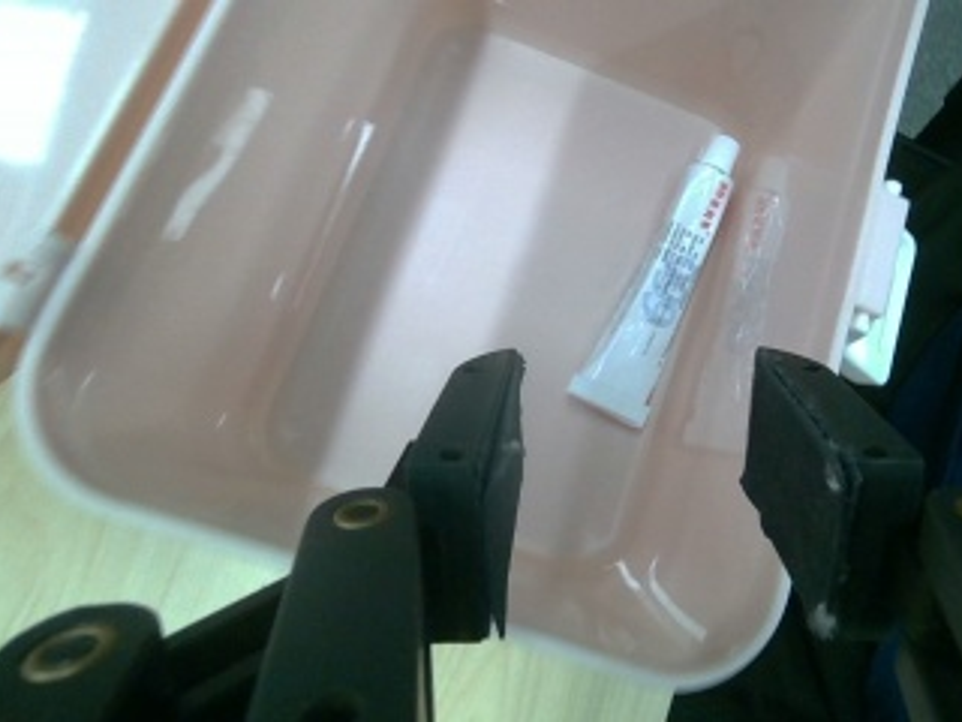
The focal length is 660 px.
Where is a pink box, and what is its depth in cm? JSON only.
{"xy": [238, 302], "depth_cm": 21.4}
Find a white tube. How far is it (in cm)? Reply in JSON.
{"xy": [656, 278], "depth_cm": 26.7}
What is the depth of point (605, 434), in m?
0.268
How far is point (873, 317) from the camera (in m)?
0.158
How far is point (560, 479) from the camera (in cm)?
26.2
